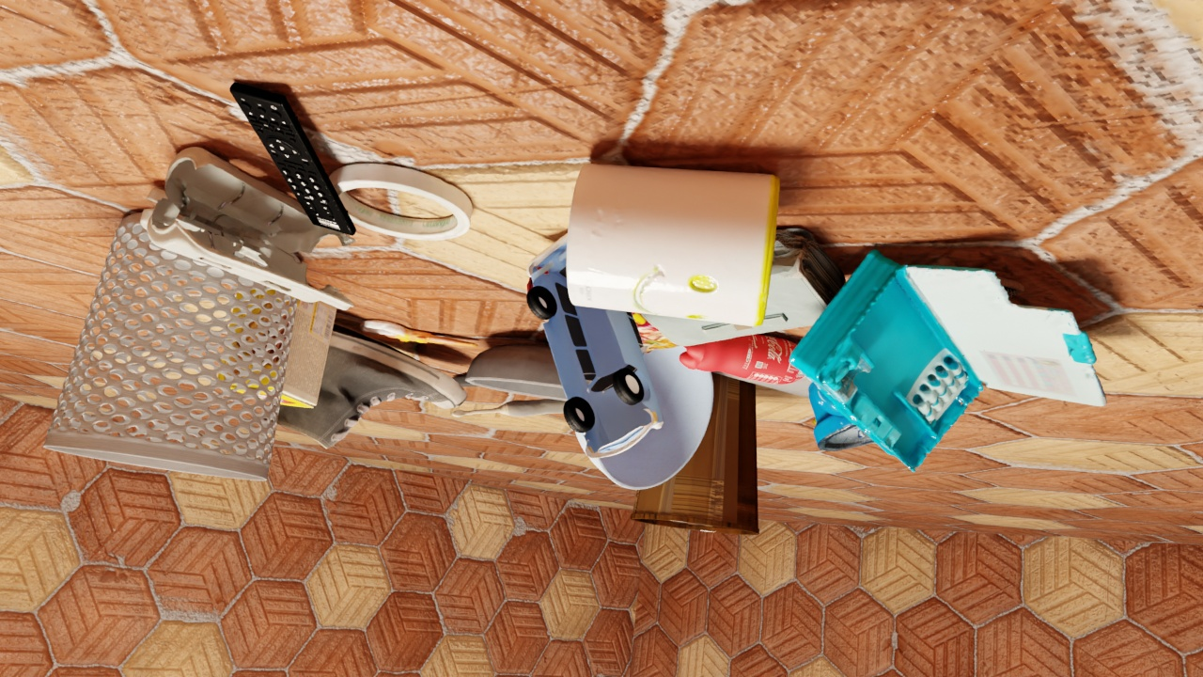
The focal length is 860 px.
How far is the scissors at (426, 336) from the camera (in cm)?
91.8
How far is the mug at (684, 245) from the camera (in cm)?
47.5
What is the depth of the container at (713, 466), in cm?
90.8
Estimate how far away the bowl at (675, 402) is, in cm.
81.8
